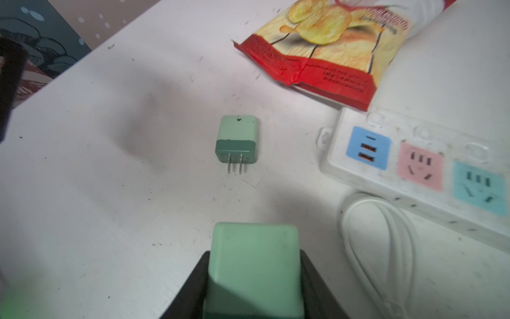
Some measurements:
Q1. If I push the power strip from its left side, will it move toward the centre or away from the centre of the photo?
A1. Away from the centre

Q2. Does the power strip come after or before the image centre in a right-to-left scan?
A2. Before

